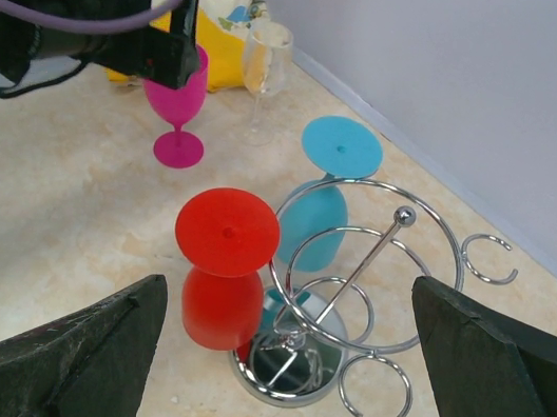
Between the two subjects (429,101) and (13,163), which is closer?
(13,163)

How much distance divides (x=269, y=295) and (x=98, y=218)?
24.8cm

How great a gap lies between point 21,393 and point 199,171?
567 mm

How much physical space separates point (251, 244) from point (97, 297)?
11.41 inches

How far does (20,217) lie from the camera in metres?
0.537

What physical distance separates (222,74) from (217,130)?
0.338ft

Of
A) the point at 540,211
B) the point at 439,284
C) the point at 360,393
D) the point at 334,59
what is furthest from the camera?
the point at 334,59

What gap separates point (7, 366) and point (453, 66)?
67.7 cm

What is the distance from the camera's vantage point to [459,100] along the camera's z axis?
2.099 ft

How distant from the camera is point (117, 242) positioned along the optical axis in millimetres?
540

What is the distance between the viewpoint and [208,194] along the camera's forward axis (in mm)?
316

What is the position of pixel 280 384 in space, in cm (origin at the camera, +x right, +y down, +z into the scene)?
(0.2, 20.0, 45.8)

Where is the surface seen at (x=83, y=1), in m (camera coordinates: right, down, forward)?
(-0.142, -0.151, 0.313)

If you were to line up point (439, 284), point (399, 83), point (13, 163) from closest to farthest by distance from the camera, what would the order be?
point (439, 284) → point (13, 163) → point (399, 83)

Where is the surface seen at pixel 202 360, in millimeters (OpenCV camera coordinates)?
(-88, 176, 475)

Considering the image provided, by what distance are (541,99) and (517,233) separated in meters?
0.224

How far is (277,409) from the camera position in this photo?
0.458 meters

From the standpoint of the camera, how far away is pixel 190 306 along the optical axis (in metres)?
0.373

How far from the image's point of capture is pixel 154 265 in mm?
531

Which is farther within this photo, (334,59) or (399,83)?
(334,59)

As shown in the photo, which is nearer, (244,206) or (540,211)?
(244,206)

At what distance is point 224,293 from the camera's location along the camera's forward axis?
0.353 meters

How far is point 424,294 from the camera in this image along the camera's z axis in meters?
0.135
